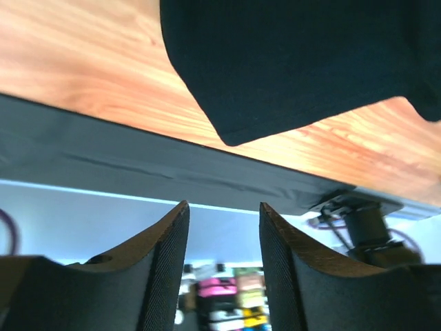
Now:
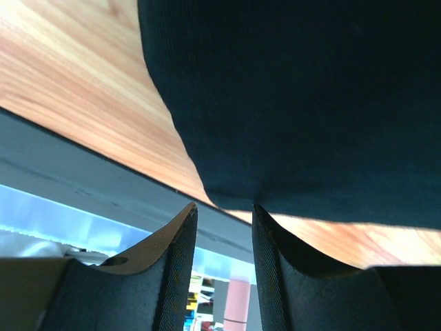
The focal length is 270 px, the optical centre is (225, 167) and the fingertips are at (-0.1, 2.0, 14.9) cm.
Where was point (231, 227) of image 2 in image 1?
[255, 171]
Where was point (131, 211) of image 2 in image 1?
[177, 182]
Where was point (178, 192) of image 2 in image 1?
[204, 146]
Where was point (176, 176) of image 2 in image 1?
[203, 133]
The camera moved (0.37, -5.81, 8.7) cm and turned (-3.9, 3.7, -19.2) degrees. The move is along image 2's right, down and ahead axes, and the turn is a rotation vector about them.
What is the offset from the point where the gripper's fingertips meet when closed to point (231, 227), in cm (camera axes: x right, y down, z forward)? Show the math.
Match in image 1: (255, 171)
Lens distortion: small
With the camera's turn undone = (255, 171) rotated by (3.9, -3.7, 19.2) degrees = (238, 160)
Parallax in y = 160 − 227 = -67 px
Pixels from centre = 160 − 167 = -7 px
Depth = (focal length × move down − pixels from centre × move ahead) / parallax = (270 × (-5.81) − (-7) × 8.7) / (-67) = (-1568.7 − (-60.9)) / (-67) = -1507.8 / (-67) = 22.5 cm
Right of the camera = (x − centre x) × depth / focal length = (231 − 225) × 22.5 / 270 = 0.5 cm
Down from the camera = (y − centre y) × depth / focal length = (227 − 167) × 22.5 / 270 = 5.0 cm
Offset = (right, down, depth) − fingertips = (0.5, 5.0, 22.5) − (-0.1, 2.0, 14.9) = (0.6, 3.0, 7.6) cm
Would the fingertips close on that exact spot? no
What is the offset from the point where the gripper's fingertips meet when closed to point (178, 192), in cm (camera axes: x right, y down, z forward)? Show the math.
Match in image 1: (204, 146)
Lens distortion: small
With the camera's turn undone = (204, 146) rotated by (3.9, -3.7, 19.2) degrees = (198, 119)
Parallax in y = 119 − 192 = -73 px
Pixels from centre = 119 − 167 = -48 px
Depth = (focal length × move down − pixels from centre × move ahead) / parallax = (270 × (-5.81) − (-48) × 8.7) / (-73) = (-1568.7 − (-417.6)) / (-73) = -1151.1 / (-73) = 15.8 cm
Right of the camera = (x − centre x) × depth / focal length = (178 − 225) × 15.8 / 270 = -2.8 cm
Down from the camera = (y − centre y) × depth / focal length = (192 − 167) × 15.8 / 270 = 1.5 cm
Offset = (right, down, depth) − fingertips = (-2.8, 1.5, 15.8) − (-0.1, 2.0, 14.9) = (-2.7, -0.5, 0.9) cm
Would the fingertips close on that exact spot? maybe
